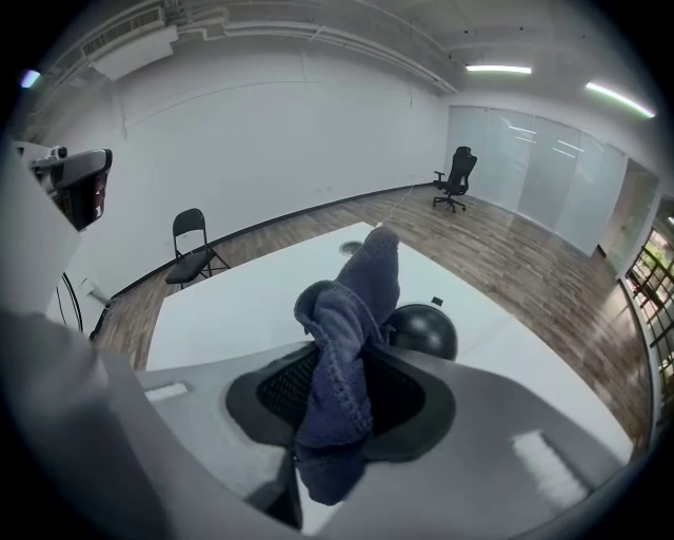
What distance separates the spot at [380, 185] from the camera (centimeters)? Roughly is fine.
304
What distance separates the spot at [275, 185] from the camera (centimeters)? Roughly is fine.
217
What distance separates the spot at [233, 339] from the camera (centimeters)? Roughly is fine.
20
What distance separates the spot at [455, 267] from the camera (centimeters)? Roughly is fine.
134
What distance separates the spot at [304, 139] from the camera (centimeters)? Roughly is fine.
200
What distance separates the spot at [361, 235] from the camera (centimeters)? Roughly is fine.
41
